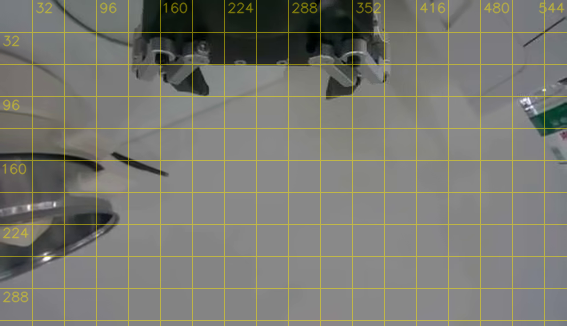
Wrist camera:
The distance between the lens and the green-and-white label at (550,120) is 50.8 cm.
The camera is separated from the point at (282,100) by 72.6 cm.
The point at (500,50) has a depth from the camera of 53.1 cm.
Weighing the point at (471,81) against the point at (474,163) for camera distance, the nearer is the point at (471,81).
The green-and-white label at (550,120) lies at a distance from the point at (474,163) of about 20.6 cm.
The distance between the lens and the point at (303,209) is 65.8 cm.
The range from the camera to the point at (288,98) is 72.8 cm.
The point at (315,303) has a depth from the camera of 60.9 cm.
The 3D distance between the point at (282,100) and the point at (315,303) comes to 46.9 cm.
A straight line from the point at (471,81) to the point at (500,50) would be 8.2 cm long.
